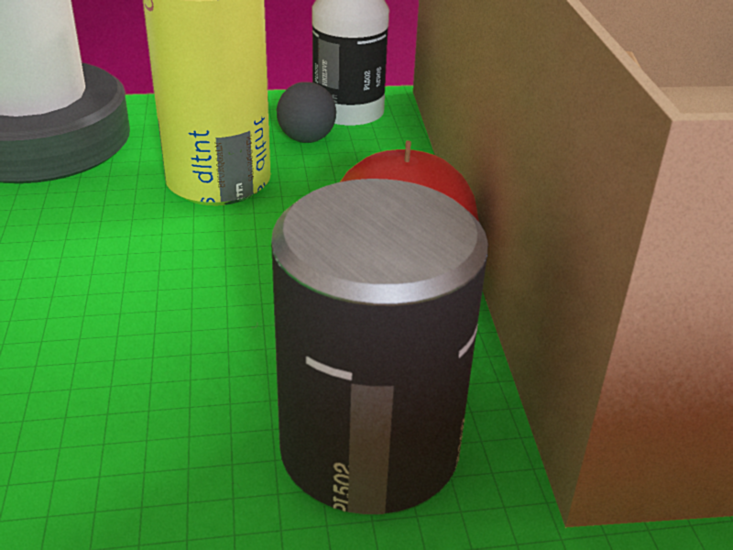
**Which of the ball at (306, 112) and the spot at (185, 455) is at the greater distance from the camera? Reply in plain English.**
Of the ball at (306, 112) and the spot at (185, 455), the more distant from the viewpoint is the ball at (306, 112).

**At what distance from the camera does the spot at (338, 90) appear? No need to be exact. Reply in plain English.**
Looking through the camera, the spot at (338, 90) is about 59 centimeters away.

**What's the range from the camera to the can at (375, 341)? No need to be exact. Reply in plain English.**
Along the camera's viewing axis, the can at (375, 341) is 27 centimeters out.

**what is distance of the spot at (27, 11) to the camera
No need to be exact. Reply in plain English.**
The z-distance from the camera to the spot at (27, 11) is 49 centimeters.

